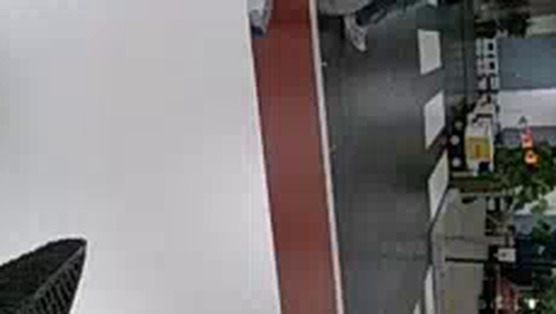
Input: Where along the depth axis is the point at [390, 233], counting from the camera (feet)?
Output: 15.3
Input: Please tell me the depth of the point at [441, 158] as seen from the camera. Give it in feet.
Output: 25.0
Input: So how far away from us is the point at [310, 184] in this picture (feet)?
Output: 9.7
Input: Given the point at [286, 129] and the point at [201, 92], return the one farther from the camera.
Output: point at [286, 129]
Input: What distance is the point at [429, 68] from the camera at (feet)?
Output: 23.0
